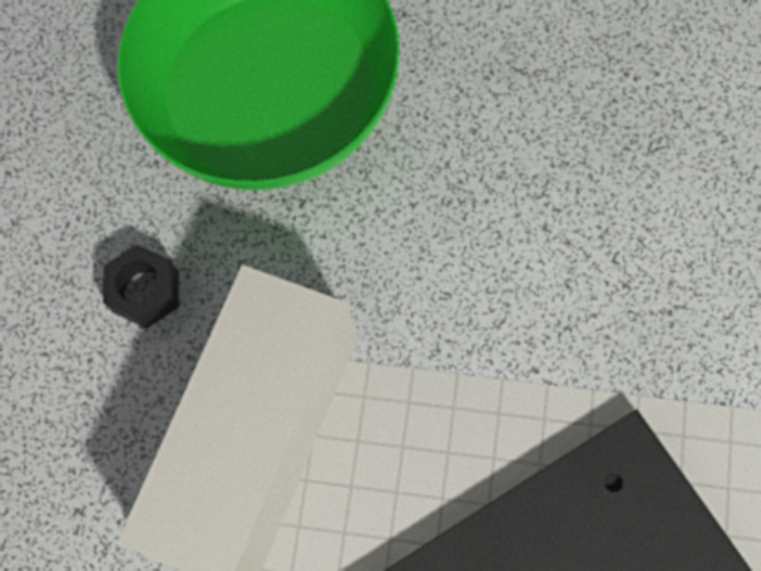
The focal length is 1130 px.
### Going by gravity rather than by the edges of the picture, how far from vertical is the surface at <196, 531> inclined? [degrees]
~90°.

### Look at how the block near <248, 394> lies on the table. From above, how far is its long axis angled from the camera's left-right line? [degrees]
~68°.

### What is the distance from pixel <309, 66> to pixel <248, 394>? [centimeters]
~18.5 cm.

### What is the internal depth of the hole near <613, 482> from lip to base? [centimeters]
~0.5 cm.

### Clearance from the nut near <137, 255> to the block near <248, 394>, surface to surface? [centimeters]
~3.7 cm.

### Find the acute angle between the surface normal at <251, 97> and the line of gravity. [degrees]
~0°.

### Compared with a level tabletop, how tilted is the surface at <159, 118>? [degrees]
~55°.

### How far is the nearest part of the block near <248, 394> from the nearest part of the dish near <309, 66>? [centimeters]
~4.4 cm.

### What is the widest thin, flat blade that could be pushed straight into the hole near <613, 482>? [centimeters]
~0.8 cm.

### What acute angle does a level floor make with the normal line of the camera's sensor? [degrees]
~71°.

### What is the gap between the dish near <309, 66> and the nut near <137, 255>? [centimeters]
~4.0 cm.

